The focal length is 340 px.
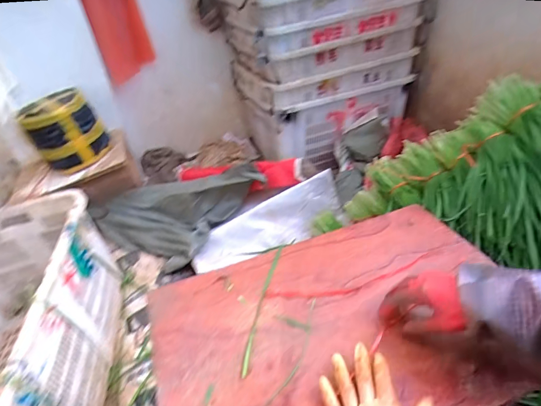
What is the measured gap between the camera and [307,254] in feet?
2.188

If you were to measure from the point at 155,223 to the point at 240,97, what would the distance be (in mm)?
830

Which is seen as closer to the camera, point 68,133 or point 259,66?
point 68,133

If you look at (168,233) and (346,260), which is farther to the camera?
(168,233)

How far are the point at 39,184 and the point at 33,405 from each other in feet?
2.881

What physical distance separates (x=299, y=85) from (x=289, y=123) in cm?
18.2

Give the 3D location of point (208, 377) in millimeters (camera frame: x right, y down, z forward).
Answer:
(-87, 245, 479)

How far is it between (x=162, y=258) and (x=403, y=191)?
2.669ft

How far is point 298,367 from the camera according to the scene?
489mm

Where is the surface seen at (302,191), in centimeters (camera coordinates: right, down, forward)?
(11.2, -4.2, 122.0)

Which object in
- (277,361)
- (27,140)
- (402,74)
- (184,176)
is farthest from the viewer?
(184,176)

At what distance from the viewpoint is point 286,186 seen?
1.313 m

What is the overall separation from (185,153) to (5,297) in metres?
1.175

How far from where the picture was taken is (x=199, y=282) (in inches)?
25.05

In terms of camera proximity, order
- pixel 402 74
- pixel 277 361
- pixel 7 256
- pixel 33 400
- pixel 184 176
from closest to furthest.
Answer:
pixel 277 361
pixel 33 400
pixel 7 256
pixel 402 74
pixel 184 176

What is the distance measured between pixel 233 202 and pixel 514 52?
102.4cm

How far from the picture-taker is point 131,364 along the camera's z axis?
91.0 cm

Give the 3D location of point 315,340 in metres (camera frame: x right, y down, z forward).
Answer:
(0.068, 0.210, 0.521)

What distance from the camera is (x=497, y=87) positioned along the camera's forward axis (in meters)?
0.871

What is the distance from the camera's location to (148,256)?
119.8 centimetres

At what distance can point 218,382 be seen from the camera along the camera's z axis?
1.558 ft

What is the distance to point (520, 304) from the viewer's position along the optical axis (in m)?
0.396

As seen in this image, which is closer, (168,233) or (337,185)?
(168,233)
